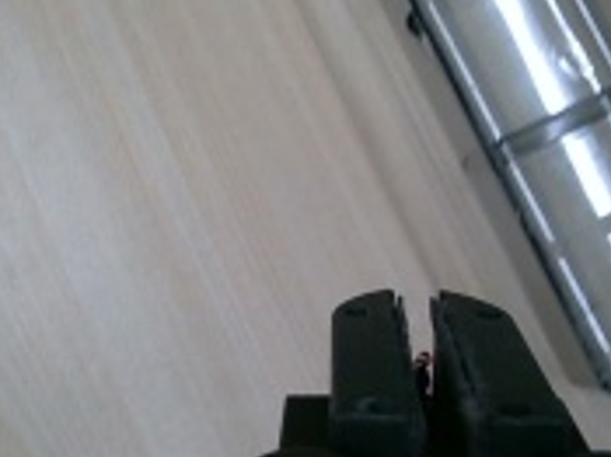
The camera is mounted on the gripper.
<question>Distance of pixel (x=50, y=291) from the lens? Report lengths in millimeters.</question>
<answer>211 millimeters</answer>
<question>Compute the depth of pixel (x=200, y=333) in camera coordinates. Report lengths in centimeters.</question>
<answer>20.6 centimeters</answer>
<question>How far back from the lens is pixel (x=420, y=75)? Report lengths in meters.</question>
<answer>0.213 meters</answer>
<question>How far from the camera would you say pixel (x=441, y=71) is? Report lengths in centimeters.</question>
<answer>21.3 centimeters</answer>
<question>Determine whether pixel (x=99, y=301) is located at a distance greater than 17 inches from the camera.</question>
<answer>no</answer>
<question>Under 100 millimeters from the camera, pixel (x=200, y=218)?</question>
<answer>no</answer>
